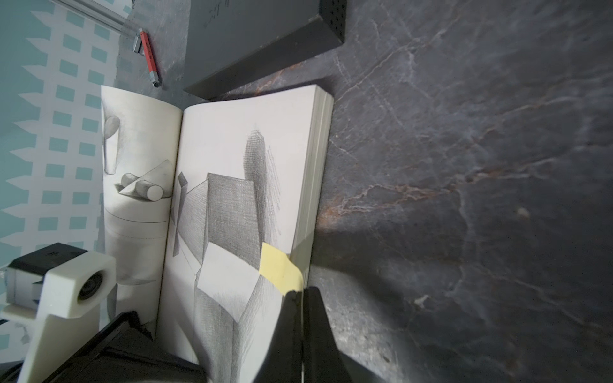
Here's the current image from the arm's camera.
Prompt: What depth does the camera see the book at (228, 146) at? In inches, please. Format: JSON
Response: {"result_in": 6.6}

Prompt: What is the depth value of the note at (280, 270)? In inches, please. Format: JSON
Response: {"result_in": 4.9}

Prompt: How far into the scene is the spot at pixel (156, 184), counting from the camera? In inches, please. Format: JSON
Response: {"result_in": 8.5}

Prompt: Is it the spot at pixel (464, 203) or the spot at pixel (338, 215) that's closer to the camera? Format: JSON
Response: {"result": "spot at pixel (464, 203)"}

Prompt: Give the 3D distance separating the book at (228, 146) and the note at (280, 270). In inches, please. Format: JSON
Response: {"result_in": 3.9}

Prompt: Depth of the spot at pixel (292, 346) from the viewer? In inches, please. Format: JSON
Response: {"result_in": 2.5}

